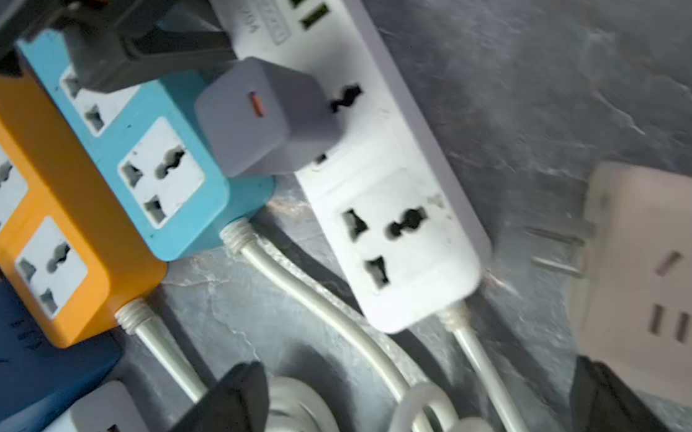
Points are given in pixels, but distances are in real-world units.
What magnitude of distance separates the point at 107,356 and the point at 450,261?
0.191 meters

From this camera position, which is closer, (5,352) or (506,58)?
(506,58)

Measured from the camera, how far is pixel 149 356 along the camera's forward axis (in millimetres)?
245

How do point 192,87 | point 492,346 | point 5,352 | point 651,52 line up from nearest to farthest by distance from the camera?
1. point 651,52
2. point 492,346
3. point 192,87
4. point 5,352

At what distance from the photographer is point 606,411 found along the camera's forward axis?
77 millimetres

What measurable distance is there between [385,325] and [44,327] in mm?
167

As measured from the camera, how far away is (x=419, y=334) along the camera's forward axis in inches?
7.32

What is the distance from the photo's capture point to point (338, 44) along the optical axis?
6.11 inches

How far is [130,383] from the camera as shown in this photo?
0.252 m

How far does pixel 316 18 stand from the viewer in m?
0.157

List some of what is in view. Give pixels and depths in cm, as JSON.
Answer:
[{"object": "grey plug", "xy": [266, 120], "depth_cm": 13.0}, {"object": "white power strip", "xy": [396, 204], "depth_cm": 15.2}]

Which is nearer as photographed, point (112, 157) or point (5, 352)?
point (112, 157)

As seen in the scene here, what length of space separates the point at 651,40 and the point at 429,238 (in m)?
0.109

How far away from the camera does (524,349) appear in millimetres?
169

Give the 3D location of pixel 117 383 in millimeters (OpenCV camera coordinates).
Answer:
(-115, 79, 252)

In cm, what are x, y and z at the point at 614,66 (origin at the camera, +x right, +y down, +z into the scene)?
(10.3, -5.3, 14.0)

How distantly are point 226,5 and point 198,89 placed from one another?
0.131 ft

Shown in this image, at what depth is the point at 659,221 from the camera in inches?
3.96
